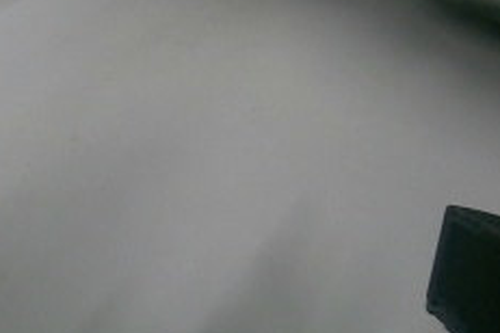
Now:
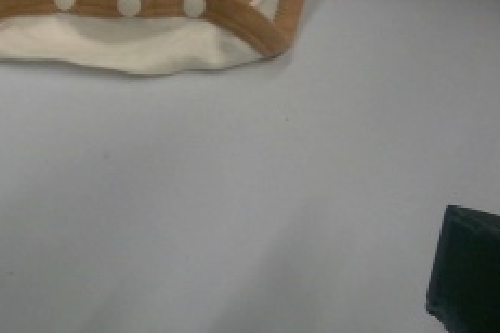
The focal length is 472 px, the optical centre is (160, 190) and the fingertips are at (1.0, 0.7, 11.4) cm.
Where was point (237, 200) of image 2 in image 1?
[220, 193]
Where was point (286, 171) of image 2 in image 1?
[269, 166]
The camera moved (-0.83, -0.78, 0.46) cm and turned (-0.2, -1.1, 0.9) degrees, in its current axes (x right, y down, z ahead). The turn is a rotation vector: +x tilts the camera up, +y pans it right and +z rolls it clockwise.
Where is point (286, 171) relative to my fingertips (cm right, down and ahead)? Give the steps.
Same point in image 1: (269, 166)
Lens distortion: small
With the camera's turn undone = (269, 166) rotated by (0.2, 1.1, -0.9) degrees = (278, 162)
Shift in y = 162 - 171 = -9 px, too small to triangulate
Depth by eye ~ 17.4 cm
Right of the camera = (x - centre x) * depth / focal length = (286 - 160) * 17.4 / 472 = 4.6 cm
Down from the camera = (y - centre y) * depth / focal length = (171 - 190) * 17.4 / 472 = -0.7 cm
Offset = (right, down, depth) - fingertips = (4.6, -0.7, 17.4) - (1.0, 0.7, 11.4) = (3.6, -1.4, 6.0) cm
Between the fingers? no
